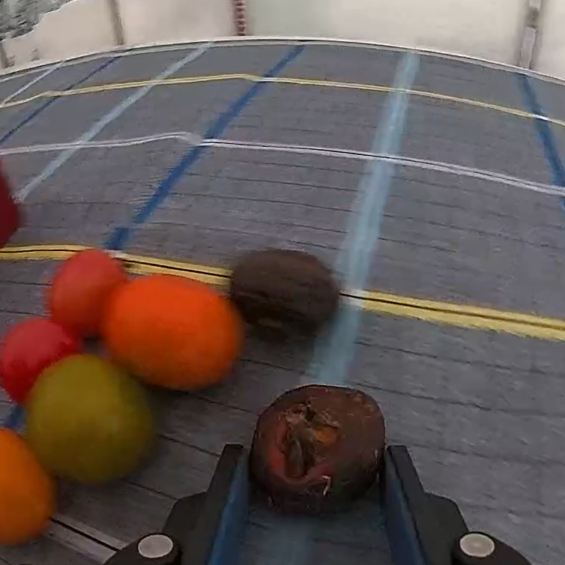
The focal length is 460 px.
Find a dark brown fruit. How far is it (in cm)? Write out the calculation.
Location: (318, 458)
Edges: (252, 445), (382, 455)
Size in pixels = √((382 - 252)² + (455 - 445)²) = 130 px
Real size ≈ 3.3 cm
Distance from the camera = focal length × real size / size in pixels = 460 × 3.3 / 130 = 11.7 cm
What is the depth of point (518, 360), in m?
0.150
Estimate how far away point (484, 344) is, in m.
0.154
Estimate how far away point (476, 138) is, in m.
0.251
